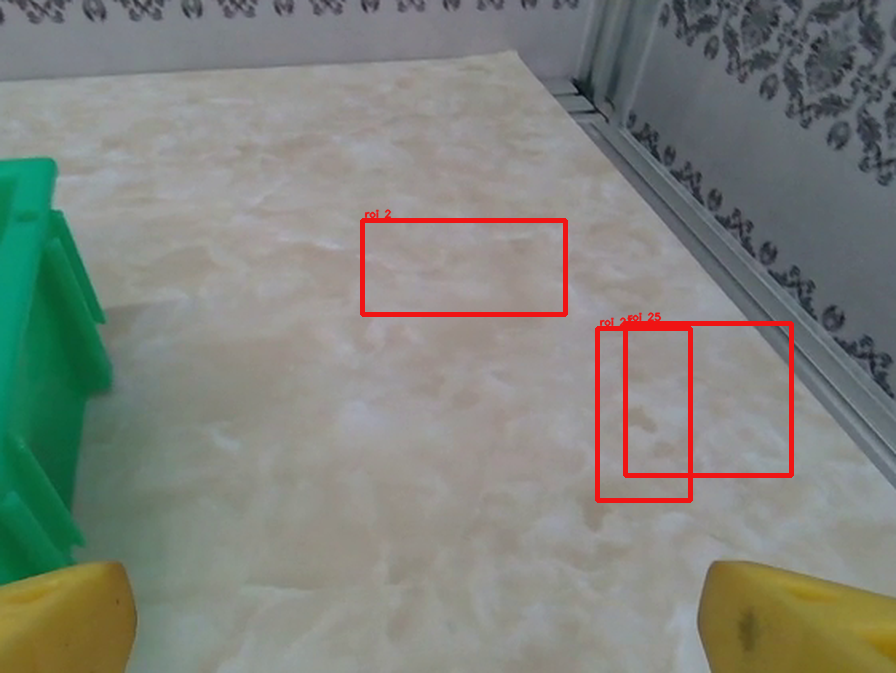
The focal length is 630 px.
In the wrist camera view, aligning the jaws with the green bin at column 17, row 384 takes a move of 0.096 metres left and 0.002 metres up.
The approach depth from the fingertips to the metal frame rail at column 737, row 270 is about 0.285 metres.
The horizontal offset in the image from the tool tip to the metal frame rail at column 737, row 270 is 0.190 metres right.
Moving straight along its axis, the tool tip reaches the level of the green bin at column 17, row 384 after 0.063 metres.
